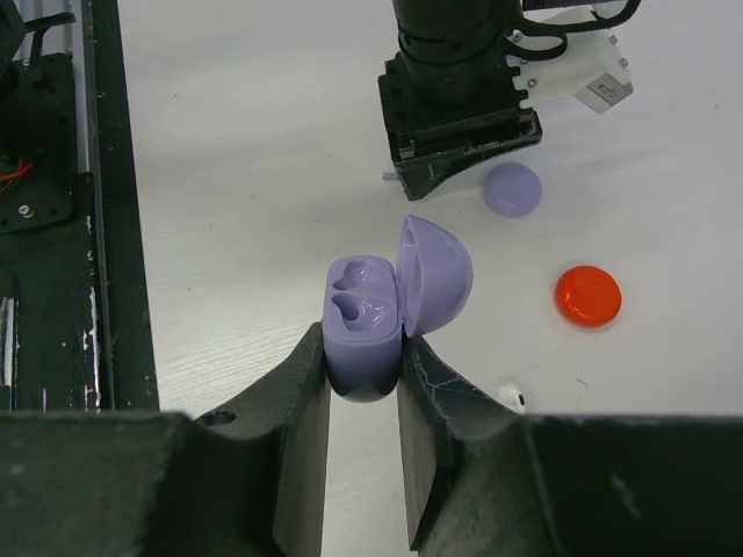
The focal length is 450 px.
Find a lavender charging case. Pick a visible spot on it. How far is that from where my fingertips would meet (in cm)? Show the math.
Where the fingertips would meet: at (365, 331), depth: about 14.9 cm
Lavender charging case: at (375, 302), depth: about 12.3 cm
Forward = object depth - fingertip depth = 12.3 - 14.9 = -2.6 cm
Right of the fingertips: about 0.3 cm
Down from the fingertips: about -1.1 cm
Distance = sqrt(forward^2 + right^2 + down^2) = sqrt((-2.6)^2 + 0.3^2 + (-1.1)^2) = 2.8 cm
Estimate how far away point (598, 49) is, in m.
0.268
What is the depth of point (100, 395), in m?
0.333
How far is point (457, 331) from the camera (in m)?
0.351
